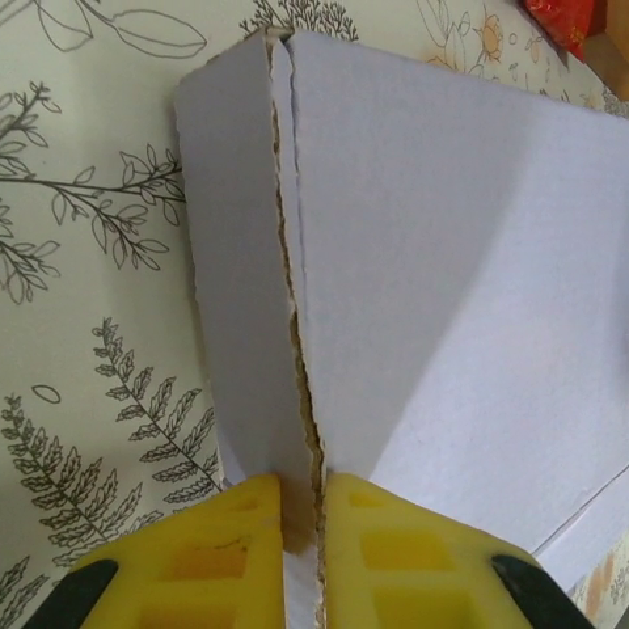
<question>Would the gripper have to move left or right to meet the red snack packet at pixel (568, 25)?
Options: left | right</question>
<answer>right</answer>
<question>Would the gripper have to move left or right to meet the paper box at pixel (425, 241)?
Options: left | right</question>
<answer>right</answer>
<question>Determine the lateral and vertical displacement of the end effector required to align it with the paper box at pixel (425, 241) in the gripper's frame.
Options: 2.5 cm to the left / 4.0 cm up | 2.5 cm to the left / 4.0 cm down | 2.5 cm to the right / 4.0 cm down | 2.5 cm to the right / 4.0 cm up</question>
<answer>2.5 cm to the right / 4.0 cm up</answer>
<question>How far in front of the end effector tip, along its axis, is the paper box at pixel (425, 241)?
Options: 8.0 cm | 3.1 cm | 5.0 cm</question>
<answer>3.1 cm</answer>
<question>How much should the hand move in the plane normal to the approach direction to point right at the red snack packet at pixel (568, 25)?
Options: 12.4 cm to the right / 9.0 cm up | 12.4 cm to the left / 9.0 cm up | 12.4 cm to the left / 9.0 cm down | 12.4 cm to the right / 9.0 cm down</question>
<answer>12.4 cm to the right / 9.0 cm up</answer>
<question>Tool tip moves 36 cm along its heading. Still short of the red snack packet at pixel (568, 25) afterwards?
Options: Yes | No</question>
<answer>No</answer>
